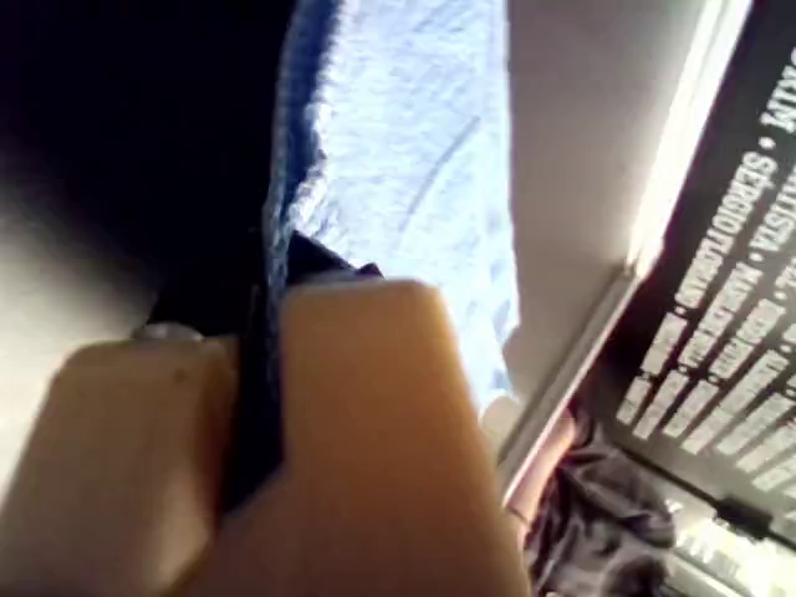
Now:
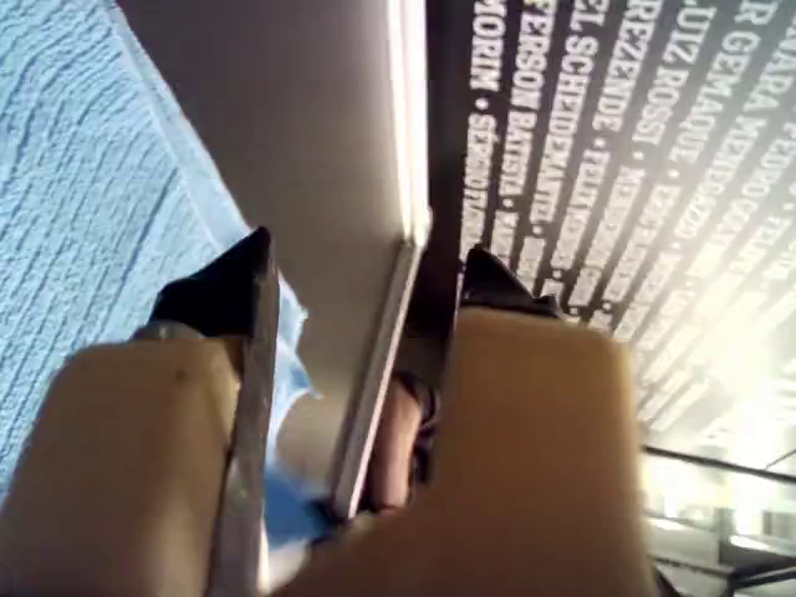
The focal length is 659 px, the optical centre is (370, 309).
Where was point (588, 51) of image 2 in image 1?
out of view
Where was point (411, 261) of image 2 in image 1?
[625, 290]
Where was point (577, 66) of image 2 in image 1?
out of view
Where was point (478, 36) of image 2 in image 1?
[792, 68]
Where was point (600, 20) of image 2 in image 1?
out of view
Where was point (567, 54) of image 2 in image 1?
out of view
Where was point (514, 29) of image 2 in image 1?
out of view
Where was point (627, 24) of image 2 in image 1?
out of view
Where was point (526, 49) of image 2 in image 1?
out of view
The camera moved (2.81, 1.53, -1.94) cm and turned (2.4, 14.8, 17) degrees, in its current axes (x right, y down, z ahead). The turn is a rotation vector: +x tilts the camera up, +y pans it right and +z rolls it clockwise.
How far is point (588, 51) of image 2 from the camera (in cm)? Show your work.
Match in image 1: out of view, so can't triangulate
Depth by eye ~ 62.4 cm
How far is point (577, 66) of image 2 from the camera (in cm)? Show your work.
Match in image 1: out of view, so can't triangulate
Depth by eye ~ 64.1 cm
